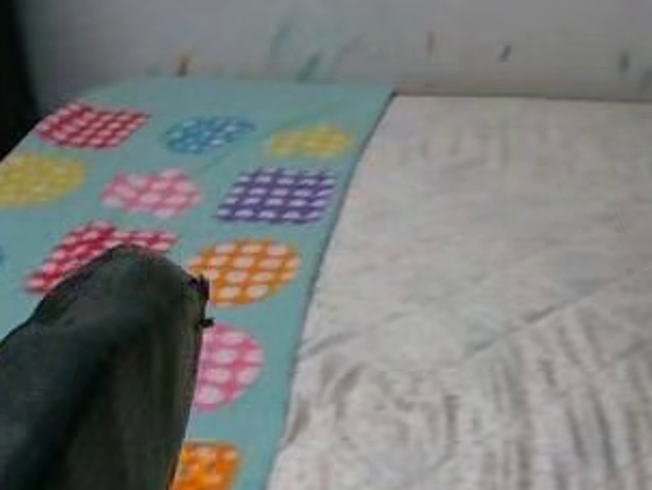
Find the distance between pixel (320, 288) and the camera. In cm, please. A rough figure will do. Format: JSON
Answer: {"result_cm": 88}
What's the camera depth reading for pixel (368, 484)? In cm, please. A rough figure will do. Format: JSON
Answer: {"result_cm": 64}
If you measured from the camera, would pixel (361, 417) or pixel (102, 430) be closer? Format: JSON
Answer: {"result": "pixel (102, 430)"}
the depth at pixel (409, 214)? In cm, please. A rough figure will do. Format: JSON
Answer: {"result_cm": 100}
